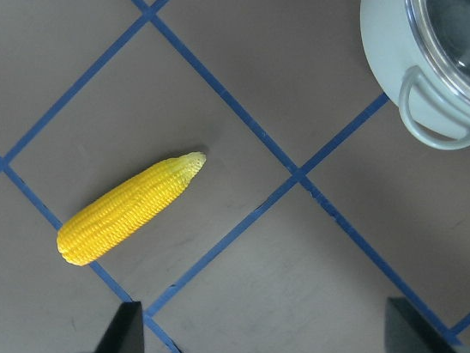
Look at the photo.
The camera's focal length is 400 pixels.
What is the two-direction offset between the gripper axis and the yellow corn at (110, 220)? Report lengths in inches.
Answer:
5.4 in left and 1.0 in down
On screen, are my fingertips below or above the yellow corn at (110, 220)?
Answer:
below
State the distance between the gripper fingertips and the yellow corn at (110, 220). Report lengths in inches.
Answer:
11.3 in
